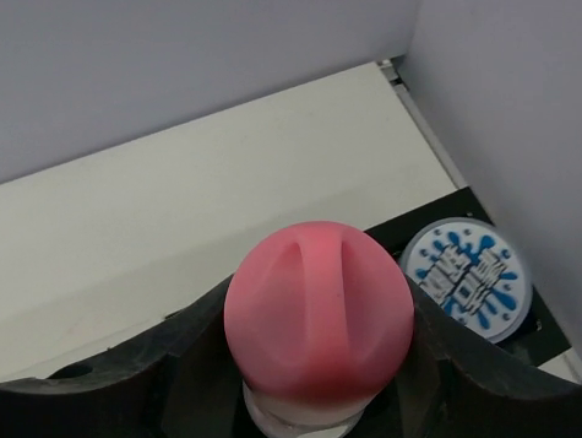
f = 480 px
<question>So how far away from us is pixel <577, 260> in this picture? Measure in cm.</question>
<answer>37.2</answer>
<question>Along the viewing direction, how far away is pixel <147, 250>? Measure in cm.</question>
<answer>40.7</answer>
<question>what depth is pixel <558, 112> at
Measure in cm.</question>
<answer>33.8</answer>
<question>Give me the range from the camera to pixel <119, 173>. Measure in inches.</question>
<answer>17.2</answer>
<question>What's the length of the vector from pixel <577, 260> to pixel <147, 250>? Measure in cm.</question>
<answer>35.4</answer>
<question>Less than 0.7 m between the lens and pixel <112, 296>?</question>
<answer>Yes.</answer>
